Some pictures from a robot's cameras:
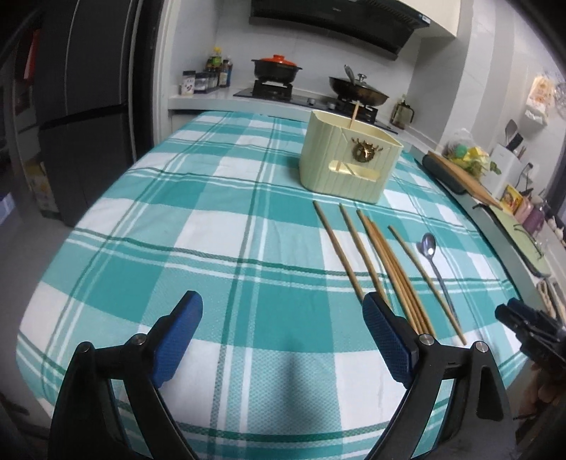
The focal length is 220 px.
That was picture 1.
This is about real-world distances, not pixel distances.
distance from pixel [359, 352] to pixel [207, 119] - 722 mm
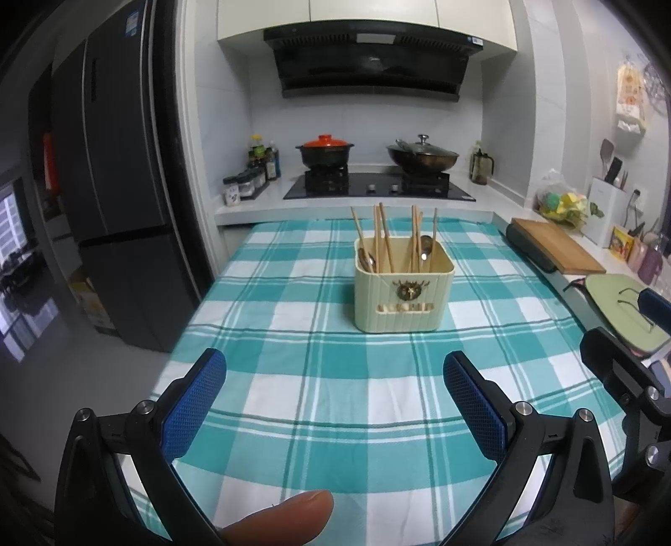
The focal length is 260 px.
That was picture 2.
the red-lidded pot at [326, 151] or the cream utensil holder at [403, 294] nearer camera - The cream utensil holder
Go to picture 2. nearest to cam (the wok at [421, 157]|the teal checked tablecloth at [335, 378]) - The teal checked tablecloth
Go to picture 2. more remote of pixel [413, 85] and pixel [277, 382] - Pixel [413, 85]
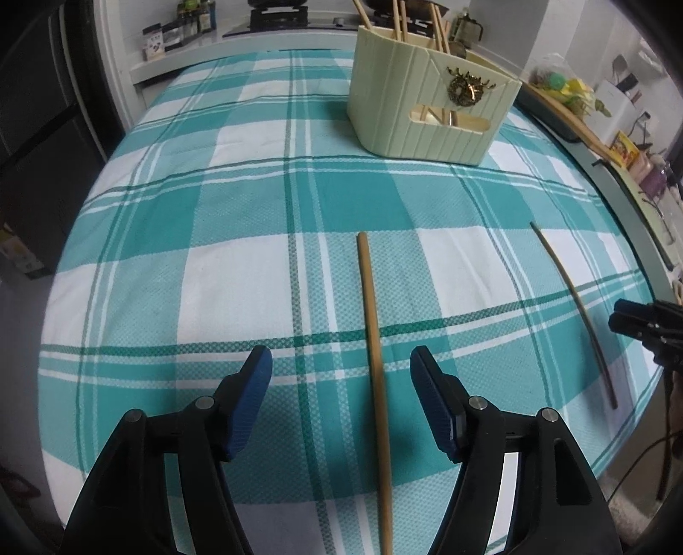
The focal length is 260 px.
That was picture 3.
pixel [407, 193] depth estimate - 220 mm
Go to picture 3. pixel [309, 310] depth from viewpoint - 159 mm
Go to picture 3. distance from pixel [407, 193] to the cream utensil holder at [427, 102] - 90 mm
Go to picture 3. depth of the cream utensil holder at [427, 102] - 186 mm
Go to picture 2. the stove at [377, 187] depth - 1004 mm
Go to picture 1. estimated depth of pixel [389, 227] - 334 mm
